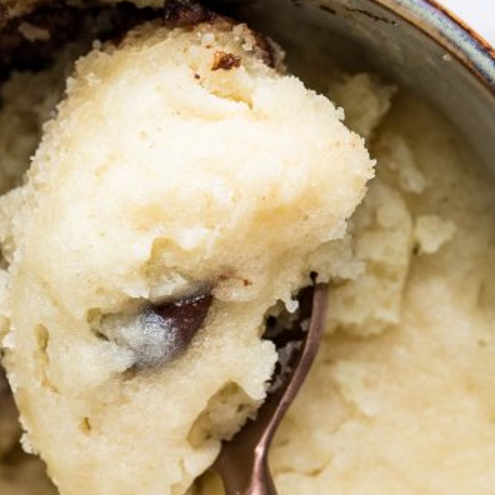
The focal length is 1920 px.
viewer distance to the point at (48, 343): 0.21 meters.
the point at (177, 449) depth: 0.21 meters.
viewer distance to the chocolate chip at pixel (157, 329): 0.20 meters.
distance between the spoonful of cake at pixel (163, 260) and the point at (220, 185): 0.01 meters.
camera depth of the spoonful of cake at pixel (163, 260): 0.20 meters.
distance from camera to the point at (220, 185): 0.20 meters.
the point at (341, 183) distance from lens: 0.20 meters.
